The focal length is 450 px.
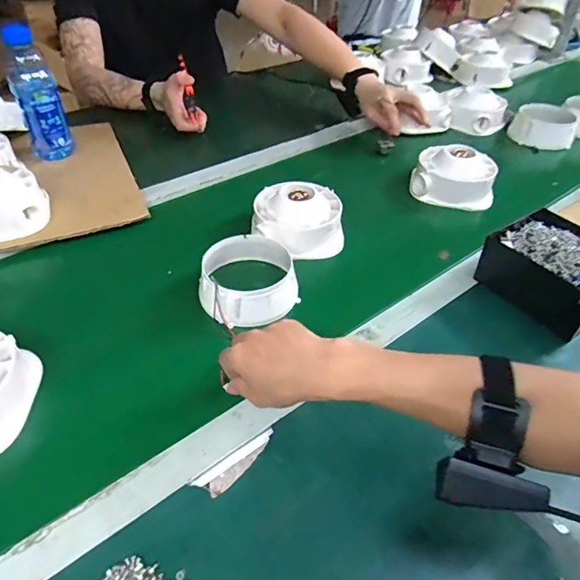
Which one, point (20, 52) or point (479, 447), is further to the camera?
point (20, 52)

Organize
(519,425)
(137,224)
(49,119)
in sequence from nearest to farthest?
(519,425) < (137,224) < (49,119)

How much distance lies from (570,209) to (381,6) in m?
1.374

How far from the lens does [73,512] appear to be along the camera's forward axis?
1.237ft

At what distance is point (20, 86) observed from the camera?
723mm

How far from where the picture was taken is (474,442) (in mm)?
329

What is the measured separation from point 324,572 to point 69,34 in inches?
46.30

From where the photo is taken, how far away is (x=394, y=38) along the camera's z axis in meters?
1.368

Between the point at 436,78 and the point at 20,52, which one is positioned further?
the point at 436,78

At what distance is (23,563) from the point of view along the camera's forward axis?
34.8 centimetres

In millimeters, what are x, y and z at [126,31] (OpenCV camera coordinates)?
(-401, -634, 1084)

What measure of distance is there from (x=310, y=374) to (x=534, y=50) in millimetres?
1512

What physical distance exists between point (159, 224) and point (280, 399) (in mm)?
429

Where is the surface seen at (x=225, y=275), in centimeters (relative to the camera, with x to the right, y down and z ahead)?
(-9.3, -2.1, 64.6)

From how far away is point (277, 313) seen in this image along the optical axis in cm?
54.8

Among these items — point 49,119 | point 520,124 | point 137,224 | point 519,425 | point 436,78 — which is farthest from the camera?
point 436,78

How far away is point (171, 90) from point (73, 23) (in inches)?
15.39

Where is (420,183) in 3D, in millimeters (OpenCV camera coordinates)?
(223, -182, 770)

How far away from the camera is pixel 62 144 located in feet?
2.596

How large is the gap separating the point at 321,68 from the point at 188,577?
0.986 meters

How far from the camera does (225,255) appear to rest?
22.28 inches

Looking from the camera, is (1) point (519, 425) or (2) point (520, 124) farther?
(2) point (520, 124)

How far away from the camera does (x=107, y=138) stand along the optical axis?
87.2 centimetres
